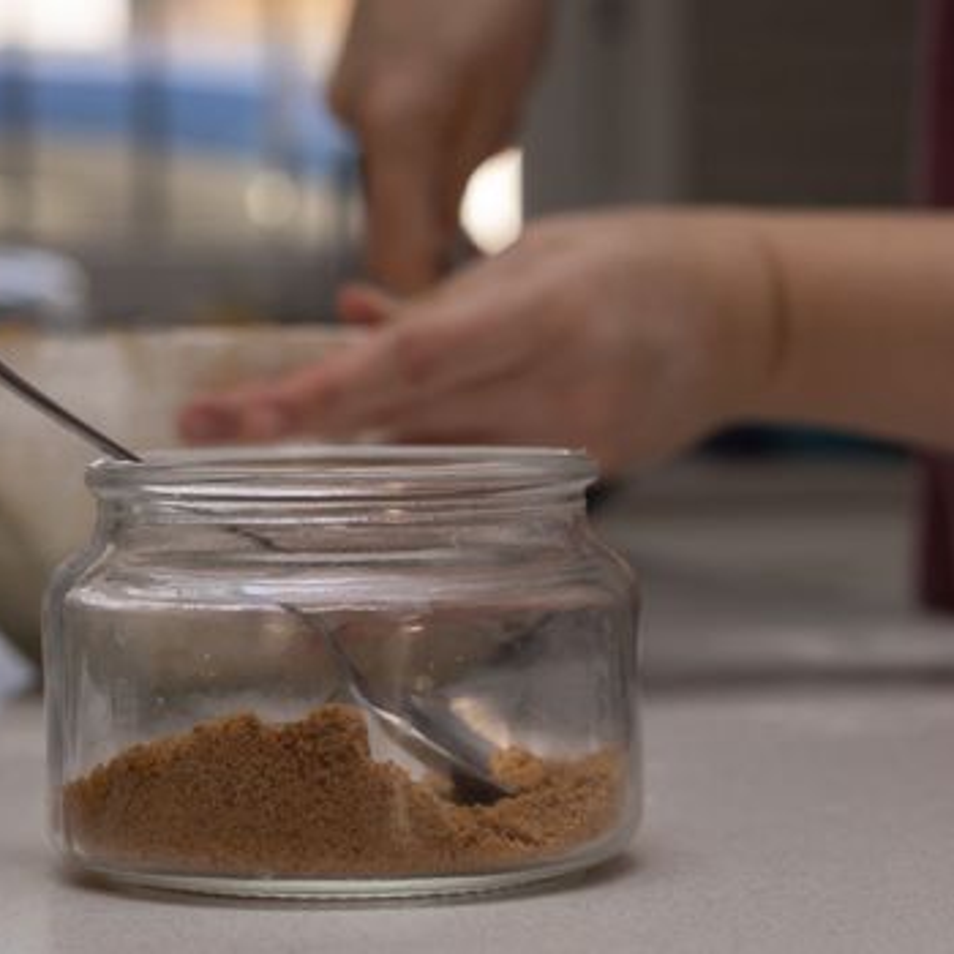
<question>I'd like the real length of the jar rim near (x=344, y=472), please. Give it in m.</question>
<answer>0.088 m</answer>
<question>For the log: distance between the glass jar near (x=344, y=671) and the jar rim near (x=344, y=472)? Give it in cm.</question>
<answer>3.4 cm</answer>
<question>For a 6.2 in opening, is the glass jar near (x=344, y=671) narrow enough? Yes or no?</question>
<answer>yes</answer>
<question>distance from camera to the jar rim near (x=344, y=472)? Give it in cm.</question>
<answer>57.6 cm</answer>
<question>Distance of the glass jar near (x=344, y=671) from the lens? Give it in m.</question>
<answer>0.572 m</answer>
